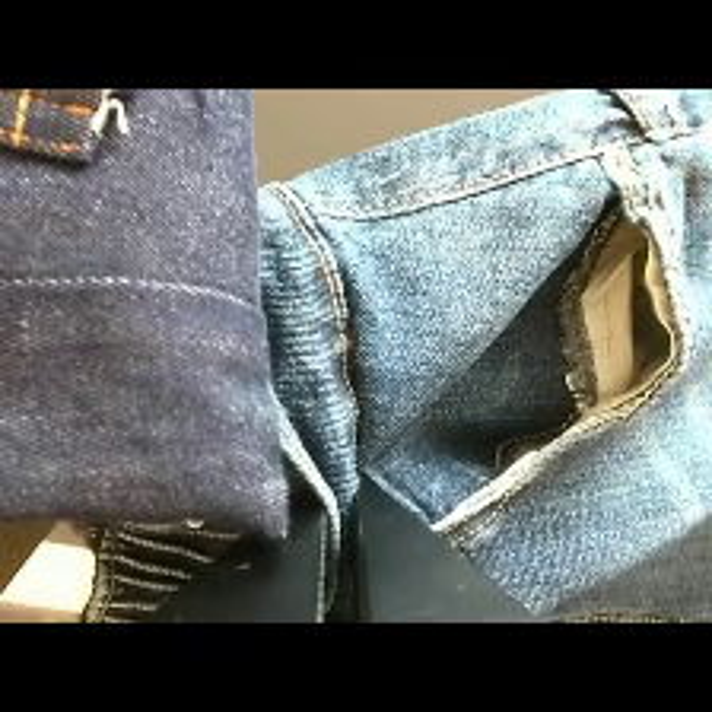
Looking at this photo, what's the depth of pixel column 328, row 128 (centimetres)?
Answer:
21.8 centimetres
